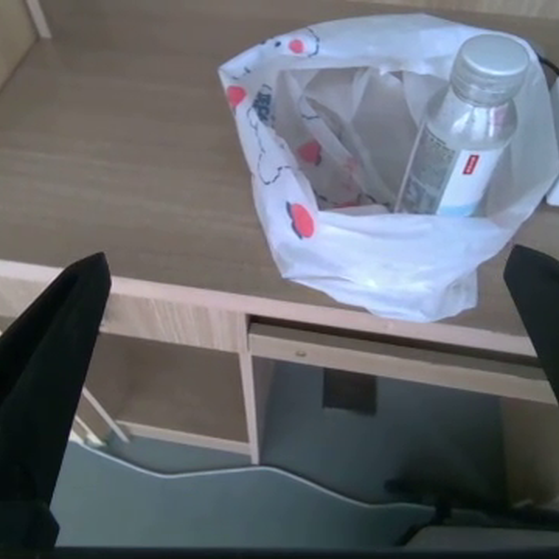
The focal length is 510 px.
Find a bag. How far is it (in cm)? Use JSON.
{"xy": [331, 86], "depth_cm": 54.5}
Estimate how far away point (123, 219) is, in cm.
47.1
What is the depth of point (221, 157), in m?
0.517
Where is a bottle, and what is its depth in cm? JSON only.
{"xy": [469, 117], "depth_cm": 30.2}
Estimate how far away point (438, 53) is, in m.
0.489
